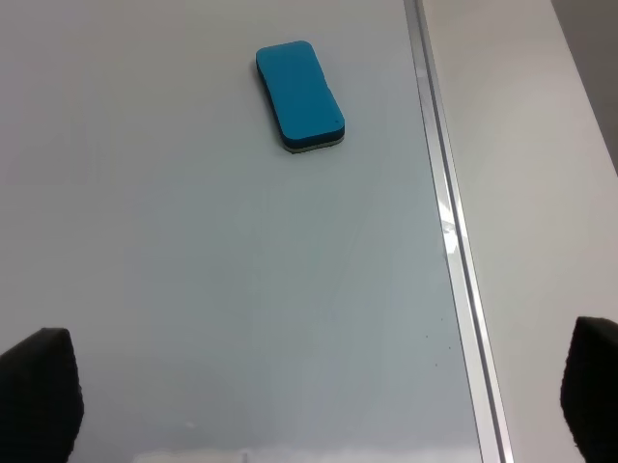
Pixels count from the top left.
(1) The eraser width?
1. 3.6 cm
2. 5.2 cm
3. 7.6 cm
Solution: 2. 5.2 cm
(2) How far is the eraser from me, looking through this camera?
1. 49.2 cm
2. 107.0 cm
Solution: 1. 49.2 cm
